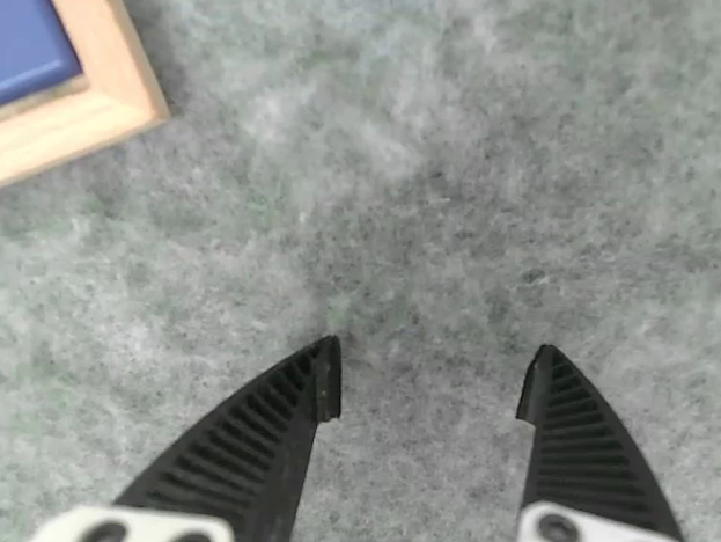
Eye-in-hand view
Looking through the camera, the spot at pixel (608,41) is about 11 centimetres away.
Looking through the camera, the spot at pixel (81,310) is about 12 centimetres away.
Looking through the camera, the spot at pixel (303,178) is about 11 centimetres away.
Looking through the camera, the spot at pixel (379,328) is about 12 centimetres away.
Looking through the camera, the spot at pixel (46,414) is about 13 centimetres away.
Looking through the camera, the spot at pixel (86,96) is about 10 centimetres away.
